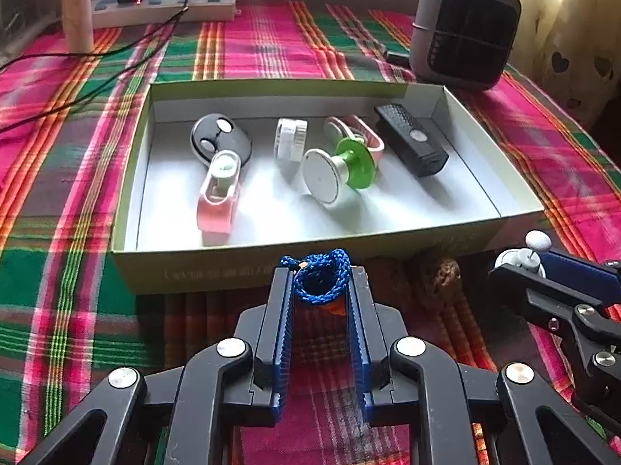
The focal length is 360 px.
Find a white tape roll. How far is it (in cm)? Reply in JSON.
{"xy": [291, 138], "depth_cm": 22.0}
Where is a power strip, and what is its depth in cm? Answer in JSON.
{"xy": [163, 6], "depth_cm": 39.4}
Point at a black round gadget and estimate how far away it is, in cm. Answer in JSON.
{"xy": [218, 136], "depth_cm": 21.6}
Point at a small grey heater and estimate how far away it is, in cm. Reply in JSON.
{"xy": [466, 29], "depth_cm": 32.4}
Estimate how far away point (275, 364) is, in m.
0.074
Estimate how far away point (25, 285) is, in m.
0.139
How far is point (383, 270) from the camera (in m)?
0.165
